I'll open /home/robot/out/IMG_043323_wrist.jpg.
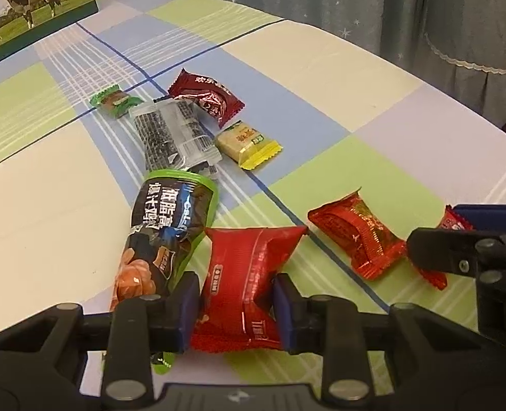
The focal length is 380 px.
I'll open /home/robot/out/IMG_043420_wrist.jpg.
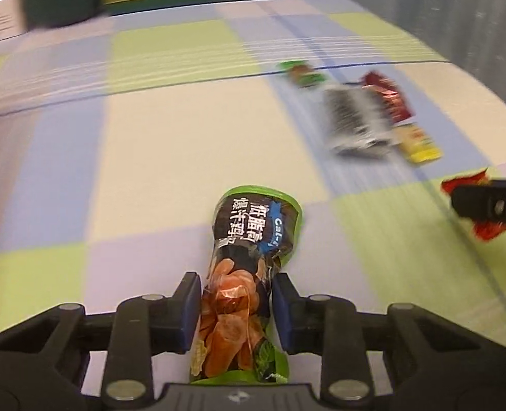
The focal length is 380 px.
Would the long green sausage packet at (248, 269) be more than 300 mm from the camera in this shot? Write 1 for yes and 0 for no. 0
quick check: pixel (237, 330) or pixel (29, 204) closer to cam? Pixel (237, 330)
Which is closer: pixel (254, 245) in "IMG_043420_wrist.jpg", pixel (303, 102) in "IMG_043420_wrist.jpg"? Pixel (254, 245) in "IMG_043420_wrist.jpg"
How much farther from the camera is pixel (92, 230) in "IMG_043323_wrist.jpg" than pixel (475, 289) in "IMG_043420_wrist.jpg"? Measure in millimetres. 34 mm
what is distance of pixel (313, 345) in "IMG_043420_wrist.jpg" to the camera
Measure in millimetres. 100 mm
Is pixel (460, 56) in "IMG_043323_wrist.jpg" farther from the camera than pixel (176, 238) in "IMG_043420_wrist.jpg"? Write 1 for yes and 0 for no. 1
